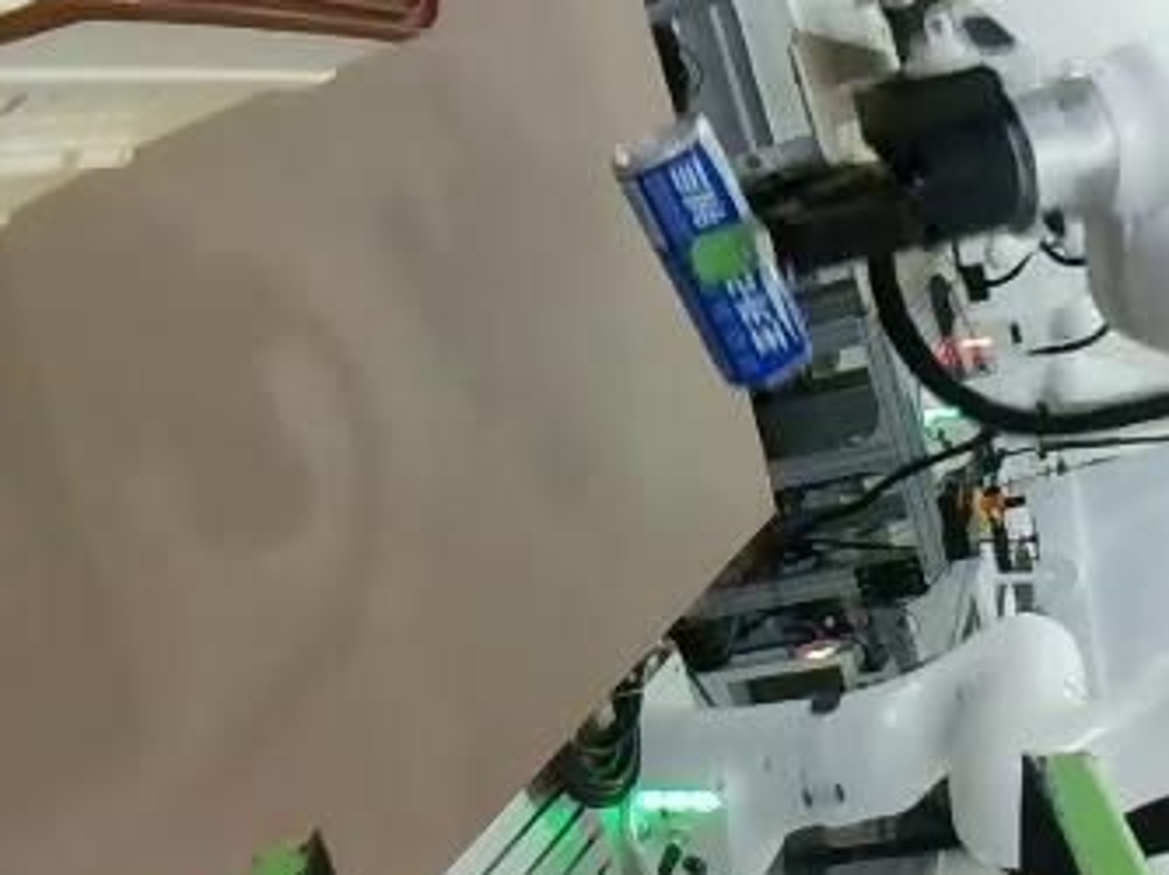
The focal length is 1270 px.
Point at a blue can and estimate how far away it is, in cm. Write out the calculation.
Pixel: (680, 183)
Edge pixels: (655, 136), (780, 379)
Size in pixels = √((780 − 655)² + (379 − 136)²) = 273 px
Actual size ≈ 13.6 cm
Distance = focal length × actual size / size in pixels = 1270 × 13.6 / 273 = 63.3 cm
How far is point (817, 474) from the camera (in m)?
2.860
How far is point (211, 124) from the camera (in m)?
0.552
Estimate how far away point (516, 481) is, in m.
0.755
